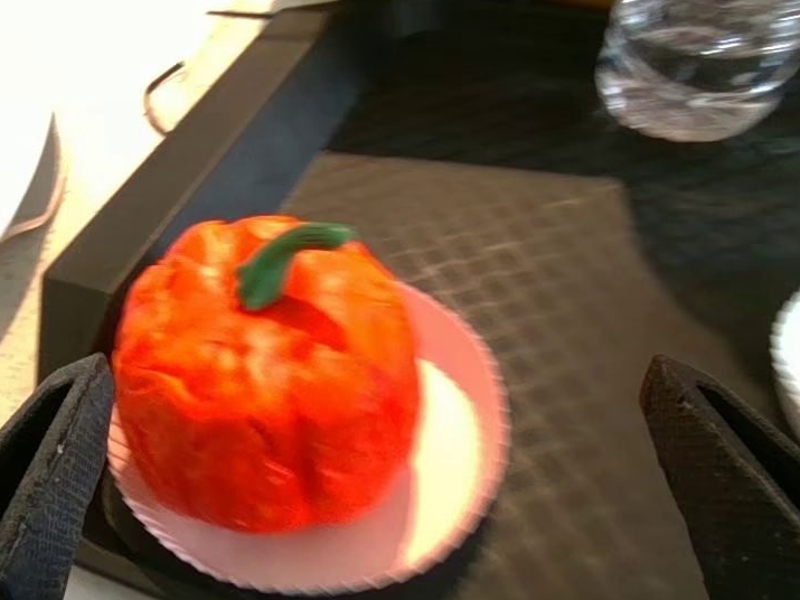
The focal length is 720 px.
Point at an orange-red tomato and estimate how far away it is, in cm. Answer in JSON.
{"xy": [266, 394], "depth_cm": 15.0}
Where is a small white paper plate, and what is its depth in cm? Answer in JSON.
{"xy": [326, 560], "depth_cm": 17.3}
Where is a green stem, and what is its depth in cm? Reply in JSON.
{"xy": [261, 274], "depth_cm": 15.7}
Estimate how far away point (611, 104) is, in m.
0.294
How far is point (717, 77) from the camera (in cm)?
26.6
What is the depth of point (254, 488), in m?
0.158
